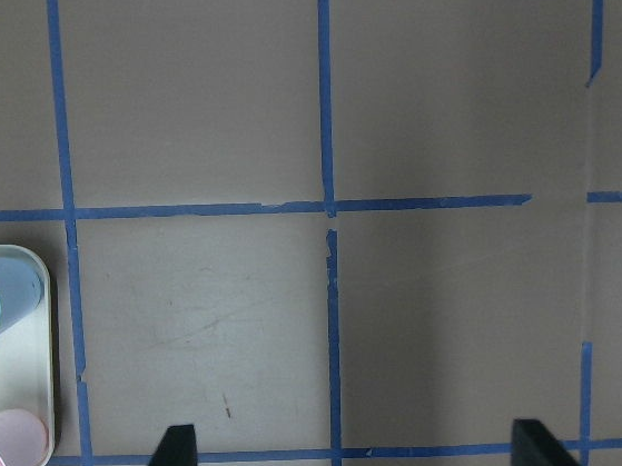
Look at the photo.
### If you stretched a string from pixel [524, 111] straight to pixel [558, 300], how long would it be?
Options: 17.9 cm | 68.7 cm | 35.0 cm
17.9 cm

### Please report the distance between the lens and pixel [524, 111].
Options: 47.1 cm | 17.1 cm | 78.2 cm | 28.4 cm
47.1 cm

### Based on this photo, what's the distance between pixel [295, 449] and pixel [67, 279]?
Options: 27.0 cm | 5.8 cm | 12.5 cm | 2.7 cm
27.0 cm

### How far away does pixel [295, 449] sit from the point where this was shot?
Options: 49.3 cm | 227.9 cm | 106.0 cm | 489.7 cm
49.3 cm

